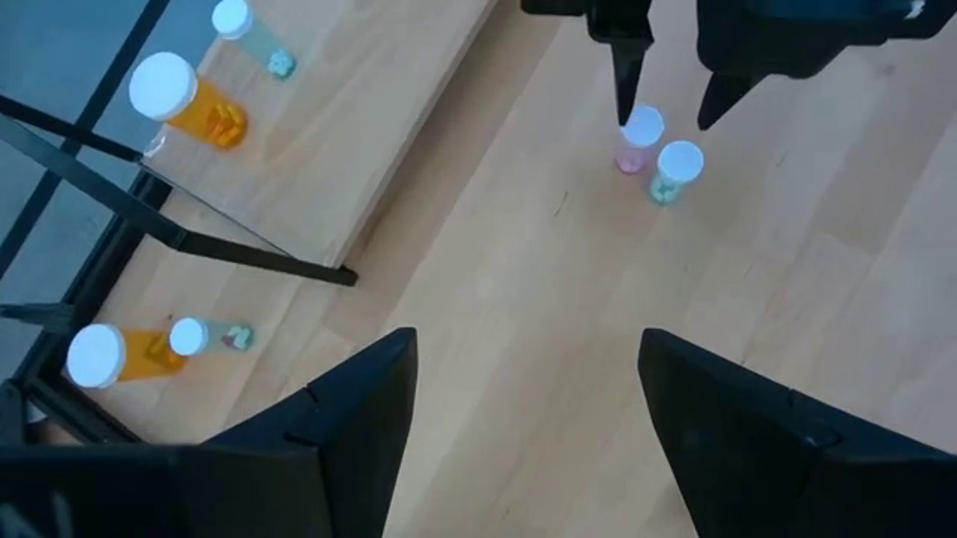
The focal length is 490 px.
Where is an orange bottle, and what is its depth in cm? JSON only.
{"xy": [174, 97], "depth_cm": 31.5}
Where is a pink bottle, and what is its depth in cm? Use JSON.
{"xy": [643, 132], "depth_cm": 30.5}
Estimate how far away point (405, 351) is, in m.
0.094
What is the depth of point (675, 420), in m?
0.089
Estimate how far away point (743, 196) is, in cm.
34.9
